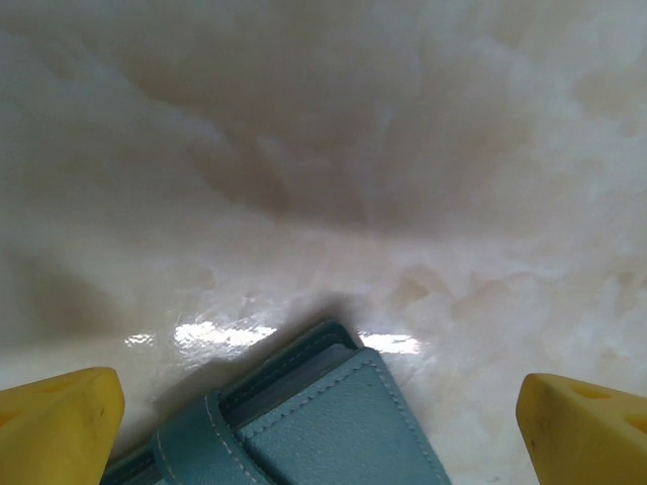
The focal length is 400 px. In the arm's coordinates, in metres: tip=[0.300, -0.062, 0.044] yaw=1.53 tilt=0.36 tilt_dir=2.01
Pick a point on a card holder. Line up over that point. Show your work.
Card holder: pixel (344, 429)
Spot straight below the gripper: (291, 335)
Offset right in the picture ~ 0.012 m
Offset up in the picture ~ -0.026 m
Picture right, in the arm's axes = (cos(yaw), sin(yaw)) = (cos(1.53), sin(1.53)) = (0.041, 0.999)
Picture up, in the arm's axes = (-sin(yaw), cos(yaw)) = (-0.999, 0.041)
Move = offset right * picture right + offset up * picture up = 0.012 * (0.041, 0.999) + (-0.026) * (-0.999, 0.041) = (0.026, 0.011) m
Goal = tip + move = (0.300, -0.062) + (0.026, 0.011) = (0.326, -0.051) m
Length of the move = sqrt(0.026**2 + 0.011**2) = 0.028 m
Lined up before the move (within 0.02 m)? 0.028 >= 0.02, so no
